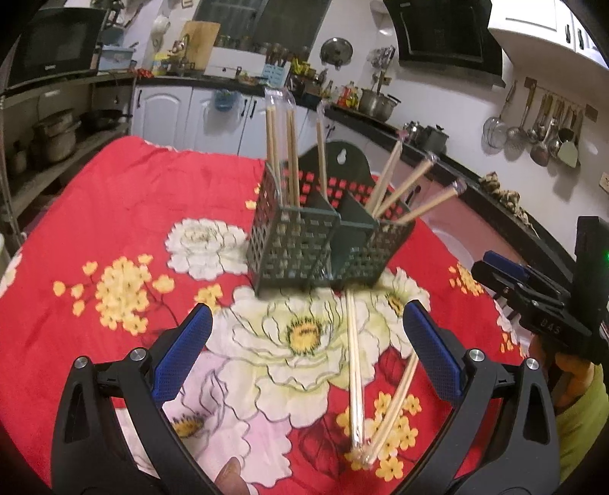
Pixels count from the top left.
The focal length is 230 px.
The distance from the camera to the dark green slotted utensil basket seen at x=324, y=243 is 23.6 cm.
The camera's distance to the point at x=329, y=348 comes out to 21.2 cm.
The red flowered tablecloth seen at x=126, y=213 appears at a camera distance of 25.7 cm.
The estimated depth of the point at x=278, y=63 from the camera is 161.1 cm.
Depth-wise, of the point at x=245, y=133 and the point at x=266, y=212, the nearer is the point at x=266, y=212.
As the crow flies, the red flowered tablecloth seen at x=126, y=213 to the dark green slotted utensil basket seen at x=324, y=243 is 27.3 cm.
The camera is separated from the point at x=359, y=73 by 177.8 cm.
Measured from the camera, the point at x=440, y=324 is 29.0 cm away.
